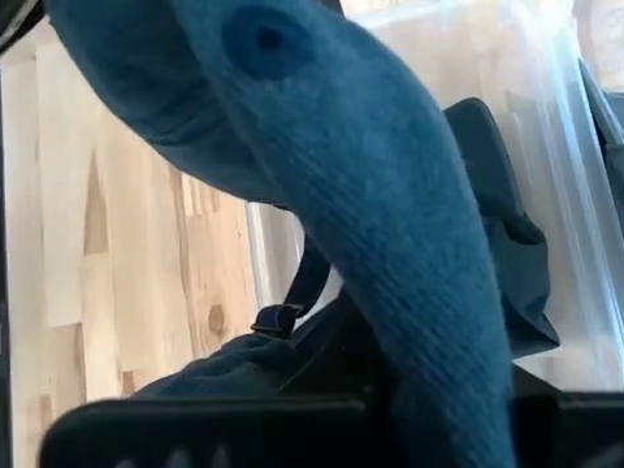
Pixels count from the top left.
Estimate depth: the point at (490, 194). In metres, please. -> Its depth is about 0.294 metres.
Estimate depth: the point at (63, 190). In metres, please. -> Its depth is about 0.500 metres.
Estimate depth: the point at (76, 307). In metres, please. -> Its depth is about 0.475 metres.
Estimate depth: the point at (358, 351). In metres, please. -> Its depth is about 0.071 metres.
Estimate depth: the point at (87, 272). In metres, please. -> Its depth is about 0.476 metres.
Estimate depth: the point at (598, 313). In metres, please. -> Its depth is about 0.202 metres.
